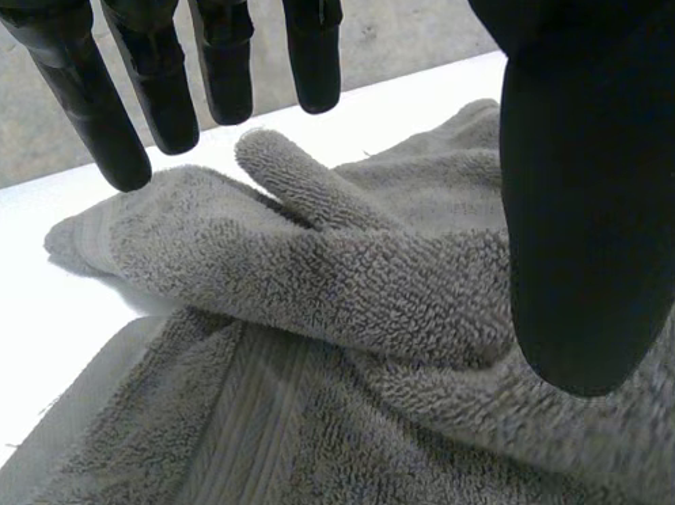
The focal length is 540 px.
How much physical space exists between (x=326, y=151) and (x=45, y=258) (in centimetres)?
28.2

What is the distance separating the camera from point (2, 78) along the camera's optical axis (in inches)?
24.77

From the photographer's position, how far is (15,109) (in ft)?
2.118

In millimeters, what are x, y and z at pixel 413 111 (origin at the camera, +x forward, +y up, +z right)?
(637, 164, 89)

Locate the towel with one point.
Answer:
[364,426]

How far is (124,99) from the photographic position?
2.268ft

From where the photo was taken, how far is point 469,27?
860 millimetres

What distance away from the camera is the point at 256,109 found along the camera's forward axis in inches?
30.13

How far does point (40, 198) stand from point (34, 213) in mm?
58

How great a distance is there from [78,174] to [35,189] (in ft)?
0.168

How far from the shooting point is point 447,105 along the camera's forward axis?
635 mm

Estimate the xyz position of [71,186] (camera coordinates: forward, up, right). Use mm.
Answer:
(612, 76, -308)

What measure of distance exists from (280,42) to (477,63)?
0.304 m

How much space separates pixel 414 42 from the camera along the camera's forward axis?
2.720 ft

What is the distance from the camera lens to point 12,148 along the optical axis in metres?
0.657
